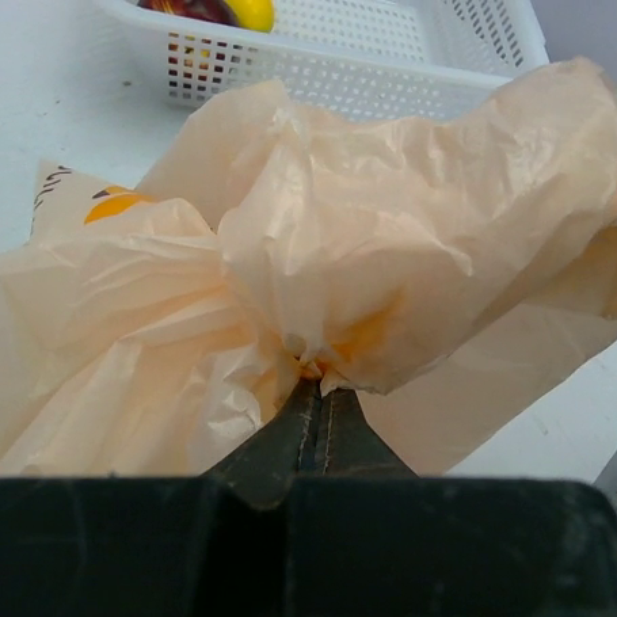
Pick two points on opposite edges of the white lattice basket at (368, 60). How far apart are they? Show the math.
Physical size ~ 32.2 cm
Edge pixels: (137, 59), (547, 59)
Size in pixels = 547 - 137 = 410 px
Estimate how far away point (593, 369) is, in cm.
45.4
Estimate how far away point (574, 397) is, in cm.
43.5
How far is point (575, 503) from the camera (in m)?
0.033
